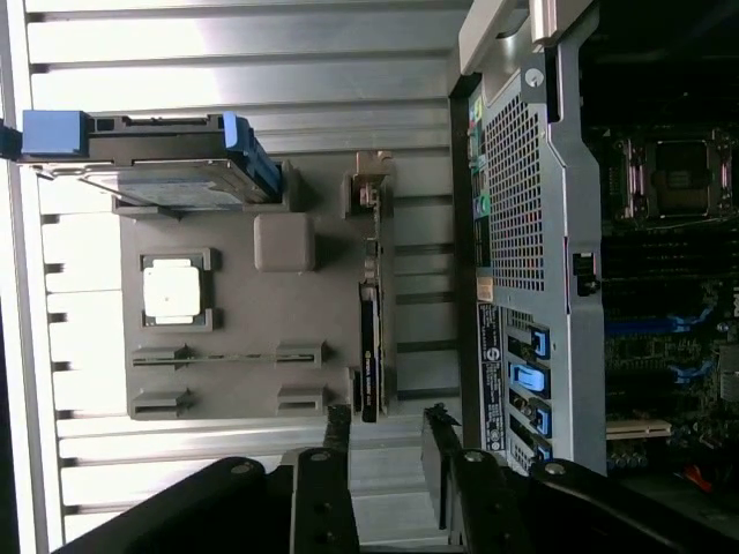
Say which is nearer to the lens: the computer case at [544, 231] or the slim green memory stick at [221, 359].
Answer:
The computer case
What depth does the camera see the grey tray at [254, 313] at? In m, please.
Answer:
0.366 m
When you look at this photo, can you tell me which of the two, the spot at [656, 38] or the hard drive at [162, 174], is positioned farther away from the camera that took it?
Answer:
The spot at [656, 38]
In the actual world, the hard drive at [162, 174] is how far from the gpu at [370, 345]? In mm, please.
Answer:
156 mm
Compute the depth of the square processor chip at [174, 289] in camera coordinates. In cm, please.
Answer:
34.6 cm
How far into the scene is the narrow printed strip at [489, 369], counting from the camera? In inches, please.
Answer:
14.2 in
